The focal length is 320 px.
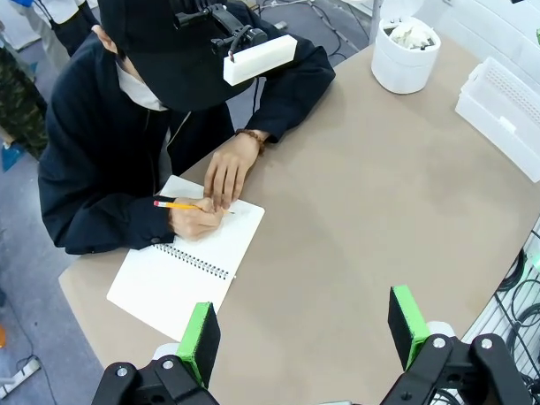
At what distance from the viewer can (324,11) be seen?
7.372ft

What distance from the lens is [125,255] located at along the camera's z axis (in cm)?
56.8

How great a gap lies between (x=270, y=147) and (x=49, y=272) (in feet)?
5.249

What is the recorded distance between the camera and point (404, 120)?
0.642 meters

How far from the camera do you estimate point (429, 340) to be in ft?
0.285

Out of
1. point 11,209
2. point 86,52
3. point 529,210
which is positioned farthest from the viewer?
point 11,209

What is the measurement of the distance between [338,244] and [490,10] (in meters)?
1.799

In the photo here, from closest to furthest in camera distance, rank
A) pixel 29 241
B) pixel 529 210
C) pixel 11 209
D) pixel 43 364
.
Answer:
pixel 529 210
pixel 43 364
pixel 29 241
pixel 11 209

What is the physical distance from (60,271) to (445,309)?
5.889 feet

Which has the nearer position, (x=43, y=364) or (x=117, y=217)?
(x=117, y=217)

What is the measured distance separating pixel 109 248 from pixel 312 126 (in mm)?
471

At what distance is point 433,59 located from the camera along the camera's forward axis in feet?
1.914

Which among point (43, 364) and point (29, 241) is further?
point (29, 241)

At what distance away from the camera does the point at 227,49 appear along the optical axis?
0.265 meters

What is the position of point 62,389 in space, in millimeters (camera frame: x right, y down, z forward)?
(-1096, 978, 1218)

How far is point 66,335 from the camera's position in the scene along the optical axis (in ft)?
4.402

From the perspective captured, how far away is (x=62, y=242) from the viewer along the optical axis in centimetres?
52.8

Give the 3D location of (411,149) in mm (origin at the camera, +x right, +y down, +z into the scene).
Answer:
(292, -109, 613)

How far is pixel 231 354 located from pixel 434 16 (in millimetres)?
2206

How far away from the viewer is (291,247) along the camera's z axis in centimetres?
55.2

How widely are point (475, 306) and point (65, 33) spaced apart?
1.935 m

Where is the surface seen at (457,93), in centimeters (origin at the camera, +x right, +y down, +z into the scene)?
(46.4, -27.3, 66.9)

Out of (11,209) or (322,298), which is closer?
(322,298)
